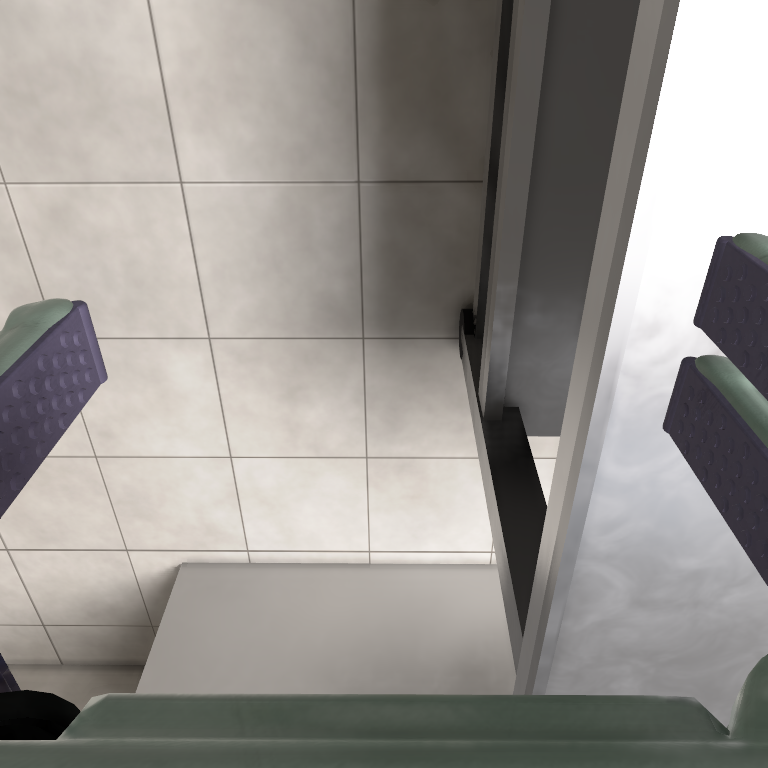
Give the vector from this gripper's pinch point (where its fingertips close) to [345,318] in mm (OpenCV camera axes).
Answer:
(-87, -136, 1277)

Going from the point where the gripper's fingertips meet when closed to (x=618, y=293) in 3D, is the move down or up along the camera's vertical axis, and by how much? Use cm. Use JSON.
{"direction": "up", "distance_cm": 4.4}

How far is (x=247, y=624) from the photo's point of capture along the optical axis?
5.497 ft

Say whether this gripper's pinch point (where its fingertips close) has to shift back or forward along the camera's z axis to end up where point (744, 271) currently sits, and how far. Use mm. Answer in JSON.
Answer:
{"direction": "back", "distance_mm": 22}

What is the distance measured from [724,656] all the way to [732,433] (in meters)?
0.598

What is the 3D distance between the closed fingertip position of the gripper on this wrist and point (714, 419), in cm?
6.4

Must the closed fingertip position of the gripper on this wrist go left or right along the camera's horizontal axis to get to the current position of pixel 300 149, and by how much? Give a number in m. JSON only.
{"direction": "left", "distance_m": 0.161}

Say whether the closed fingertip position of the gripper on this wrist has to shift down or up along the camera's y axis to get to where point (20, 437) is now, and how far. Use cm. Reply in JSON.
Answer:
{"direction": "down", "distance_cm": 1.8}

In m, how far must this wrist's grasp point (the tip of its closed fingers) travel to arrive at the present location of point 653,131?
0.262

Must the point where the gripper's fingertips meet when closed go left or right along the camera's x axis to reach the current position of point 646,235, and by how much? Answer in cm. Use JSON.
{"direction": "right", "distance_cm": 14.4}

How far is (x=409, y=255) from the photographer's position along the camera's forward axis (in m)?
1.324

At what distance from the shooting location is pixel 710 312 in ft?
0.390

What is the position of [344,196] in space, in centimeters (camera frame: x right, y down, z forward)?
(-7.9, -37.3, 125.8)

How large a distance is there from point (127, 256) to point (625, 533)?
1.172 meters

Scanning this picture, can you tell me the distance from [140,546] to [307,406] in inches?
28.15

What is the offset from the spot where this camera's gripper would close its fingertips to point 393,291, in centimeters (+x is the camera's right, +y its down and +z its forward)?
(1.9, -19.1, 123.9)

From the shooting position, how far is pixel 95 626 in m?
2.024

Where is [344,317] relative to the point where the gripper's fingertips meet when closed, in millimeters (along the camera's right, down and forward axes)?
(-89, -138, 1276)

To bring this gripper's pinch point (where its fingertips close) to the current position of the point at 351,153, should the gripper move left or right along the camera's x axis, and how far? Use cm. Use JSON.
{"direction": "left", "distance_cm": 6.4}

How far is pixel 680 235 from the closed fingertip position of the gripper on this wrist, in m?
0.307
